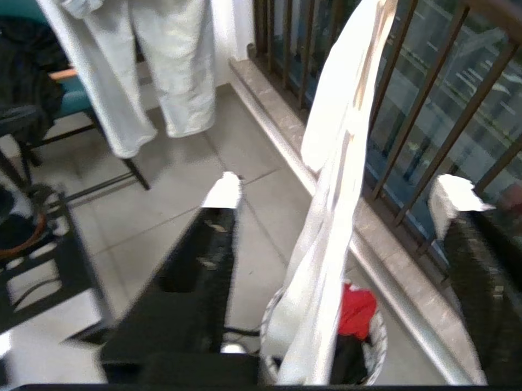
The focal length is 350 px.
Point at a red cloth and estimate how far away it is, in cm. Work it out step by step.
Pixel: (359, 303)
Edge pixels: (354, 335), (361, 289)
Span in the image = √((361 − 354)² + (335 − 289)²) = 47 px
Actual span ≈ 13.4 cm
Distance from the camera = focal length × actual span ÷ span in the image = 350 × 13.4 ÷ 47 = 99.8 cm
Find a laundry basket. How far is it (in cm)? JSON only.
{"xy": [373, 351], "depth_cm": 100.8}
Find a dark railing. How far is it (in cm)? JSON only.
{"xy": [509, 111], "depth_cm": 70.5}
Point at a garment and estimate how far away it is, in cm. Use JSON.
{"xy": [169, 23], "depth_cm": 94.0}
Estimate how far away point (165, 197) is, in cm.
156.8
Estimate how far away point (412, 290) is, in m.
1.11
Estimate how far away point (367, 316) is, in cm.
106.1
